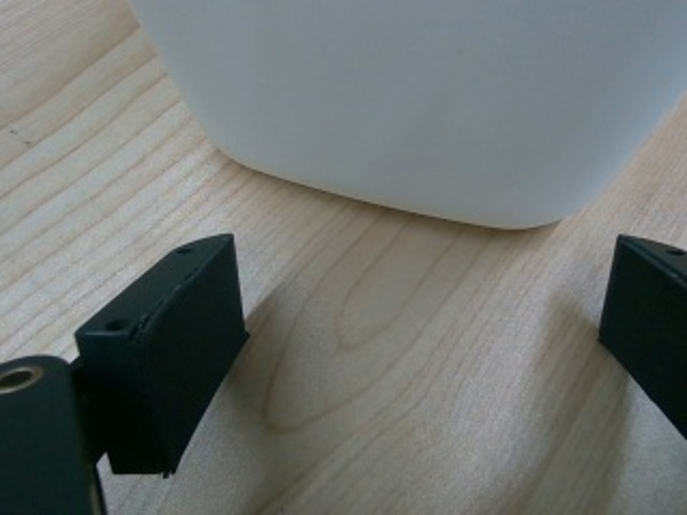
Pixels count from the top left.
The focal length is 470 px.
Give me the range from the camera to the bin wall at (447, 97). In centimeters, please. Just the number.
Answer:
7.7
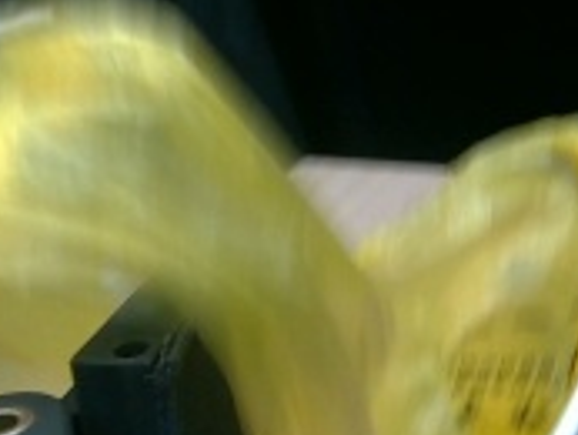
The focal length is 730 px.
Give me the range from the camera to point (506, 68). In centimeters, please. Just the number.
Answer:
130.2
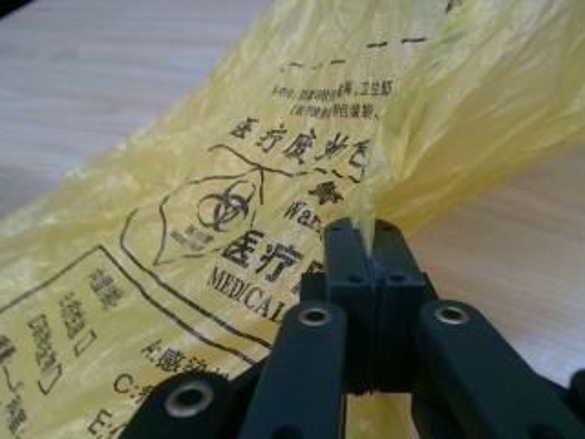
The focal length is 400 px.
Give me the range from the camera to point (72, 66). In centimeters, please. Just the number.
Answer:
37.6
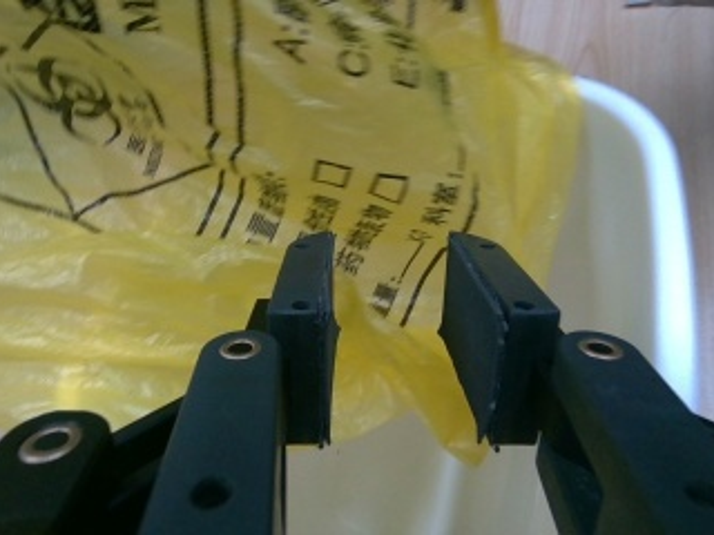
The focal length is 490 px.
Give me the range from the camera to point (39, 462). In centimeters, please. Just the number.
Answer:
5.4
